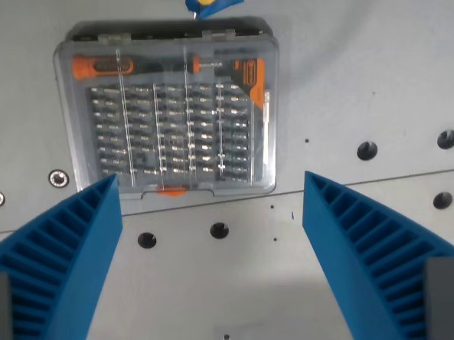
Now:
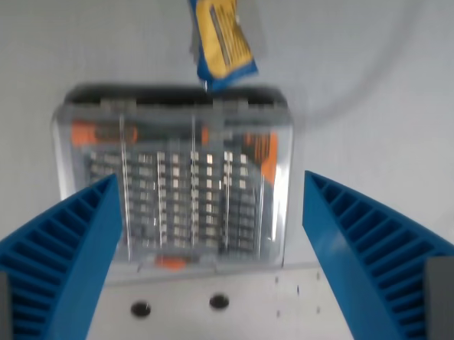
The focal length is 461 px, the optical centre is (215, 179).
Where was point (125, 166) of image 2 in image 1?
[124, 98]
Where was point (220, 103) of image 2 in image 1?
[209, 33]
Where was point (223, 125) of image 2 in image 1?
[213, 55]
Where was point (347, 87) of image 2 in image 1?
[327, 14]
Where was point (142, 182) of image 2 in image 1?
[141, 113]
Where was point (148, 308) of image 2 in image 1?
[154, 239]
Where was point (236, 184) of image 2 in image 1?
[228, 111]
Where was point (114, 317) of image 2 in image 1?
[123, 249]
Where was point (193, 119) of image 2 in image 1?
[184, 49]
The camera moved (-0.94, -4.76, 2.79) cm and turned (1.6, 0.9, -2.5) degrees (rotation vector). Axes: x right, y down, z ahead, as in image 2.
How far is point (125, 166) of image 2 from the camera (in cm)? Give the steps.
Match in image 1: (124, 98)
Lens distortion: small
Corrected for the turn = (124, 98) rotated by (-1.6, -0.9, 2.5) degrees = (120, 107)
Parallax in y = 107 - 166 = -59 px
Pixels from centre = 107 - 179 = -72 px
Depth = (focal length * move down - pixels from centre * move ahead) / parallax = (461 * (-4.76) - (-72) * 2.79) / (-59) = (-2194.36 - (-200.88)) / (-59) = -1993.48 / (-59) = 33.8 cm
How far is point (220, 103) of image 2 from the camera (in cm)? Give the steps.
Match in image 1: (209, 33)
Lens distortion: small
Corrected for the turn = (209, 33) rotated by (-1.6, -0.9, 2.5) degrees = (208, 47)
Parallax in y = 47 - 103 = -56 px
Pixels from centre = 47 - 179 = -132 px
Depth = (focal length * move down - pixels from centre * move ahead) / parallax = (461 * (-4.76) - (-132) * 2.79) / (-56) = (-2194.36 - (-368.28)) / (-56) = -1826.08 / (-56) = 32.6 cm
